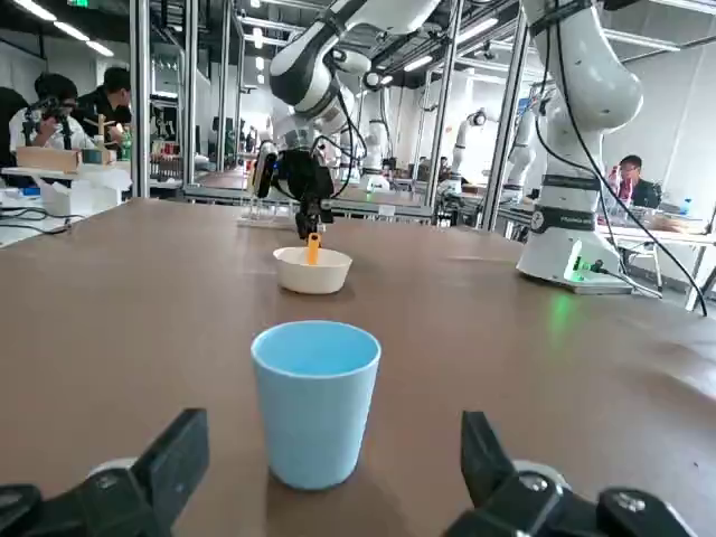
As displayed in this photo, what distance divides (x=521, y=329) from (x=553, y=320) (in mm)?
85

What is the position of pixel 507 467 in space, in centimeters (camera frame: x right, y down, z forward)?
(3.6, 4.7, 10.6)

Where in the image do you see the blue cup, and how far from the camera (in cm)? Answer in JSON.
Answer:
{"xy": [318, 405], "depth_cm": 23.7}

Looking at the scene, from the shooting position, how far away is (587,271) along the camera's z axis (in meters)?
0.841

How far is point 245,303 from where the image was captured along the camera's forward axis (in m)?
0.564

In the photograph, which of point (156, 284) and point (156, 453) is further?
point (156, 284)

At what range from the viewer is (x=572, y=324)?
2.063 feet

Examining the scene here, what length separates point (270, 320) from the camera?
1.700 feet

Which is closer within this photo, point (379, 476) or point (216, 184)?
point (379, 476)

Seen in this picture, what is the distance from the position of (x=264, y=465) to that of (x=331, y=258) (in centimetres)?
43.5

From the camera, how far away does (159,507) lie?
0.353 feet

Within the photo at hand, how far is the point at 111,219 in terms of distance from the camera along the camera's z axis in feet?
3.224

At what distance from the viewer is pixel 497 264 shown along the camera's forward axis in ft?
3.227

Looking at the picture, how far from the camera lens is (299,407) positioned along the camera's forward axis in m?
0.236

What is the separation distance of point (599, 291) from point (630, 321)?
16.0 cm

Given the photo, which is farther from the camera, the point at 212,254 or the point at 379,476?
the point at 212,254

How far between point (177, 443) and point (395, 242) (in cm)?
102.3

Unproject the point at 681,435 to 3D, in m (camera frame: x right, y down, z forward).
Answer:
(0.278, 0.139, 0.372)
